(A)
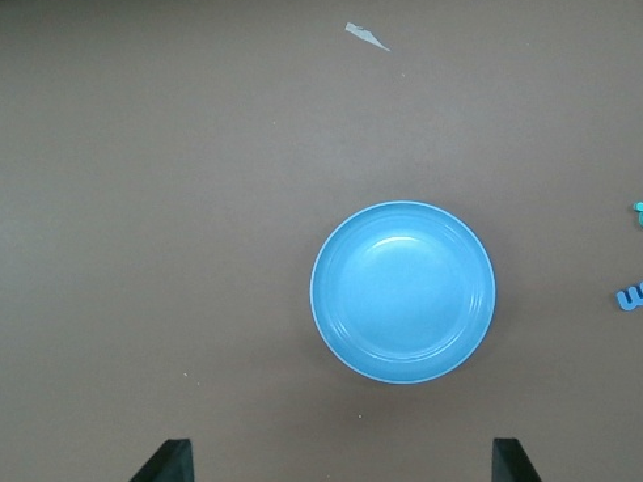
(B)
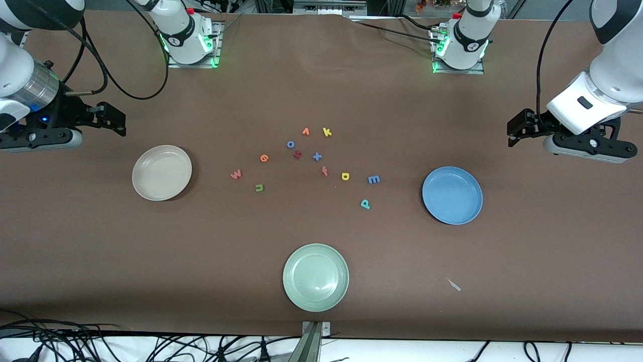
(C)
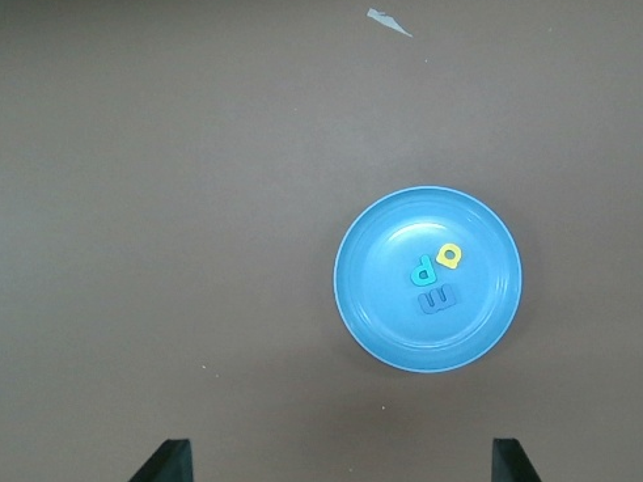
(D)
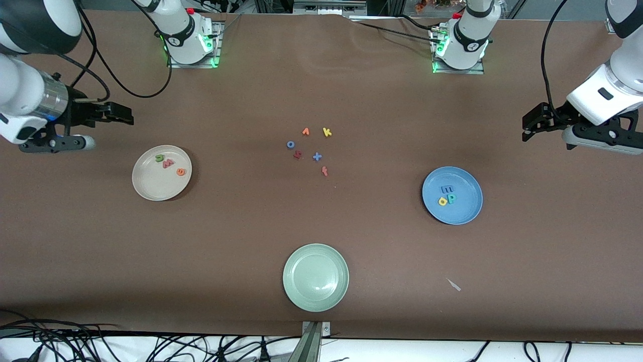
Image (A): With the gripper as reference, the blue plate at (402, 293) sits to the right.
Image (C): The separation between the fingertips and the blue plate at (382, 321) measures 38.7 centimeters.
